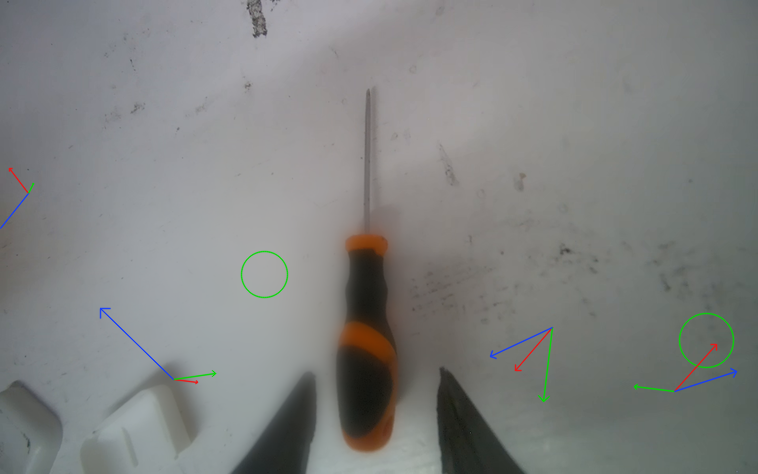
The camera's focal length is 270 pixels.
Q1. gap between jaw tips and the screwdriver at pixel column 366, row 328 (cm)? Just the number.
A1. 2.0

